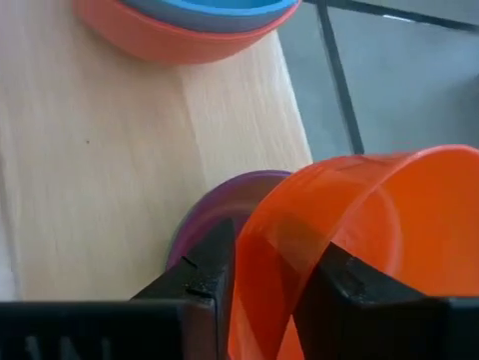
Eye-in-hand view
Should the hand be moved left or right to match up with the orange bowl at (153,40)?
Left
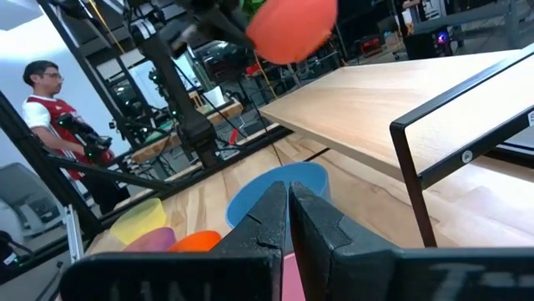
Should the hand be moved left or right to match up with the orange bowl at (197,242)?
Left
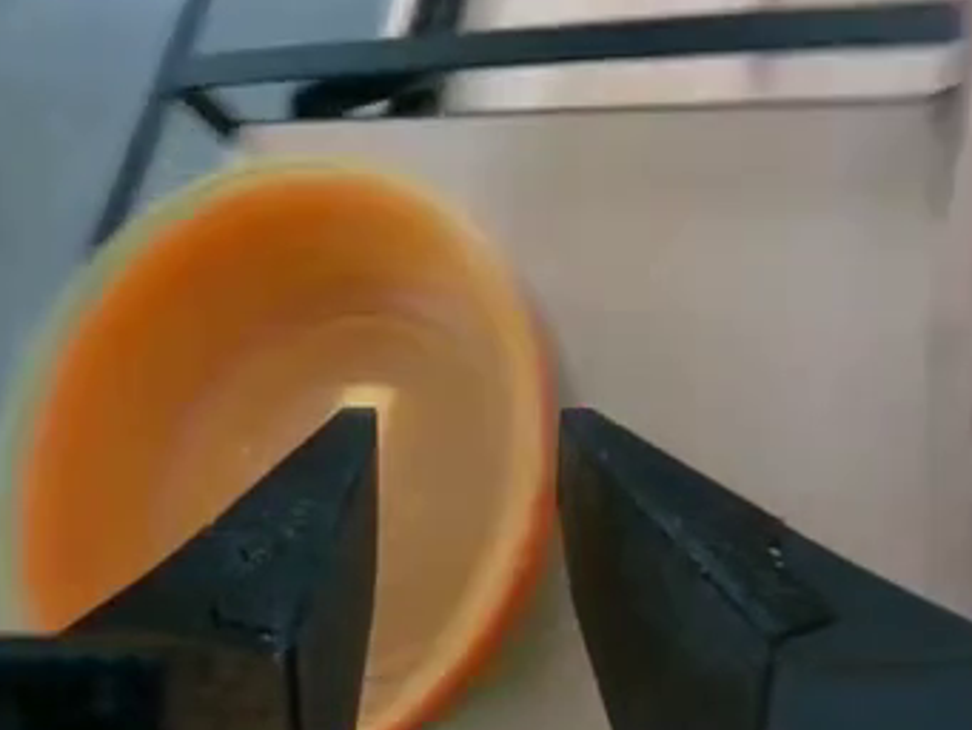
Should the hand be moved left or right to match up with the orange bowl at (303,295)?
Left
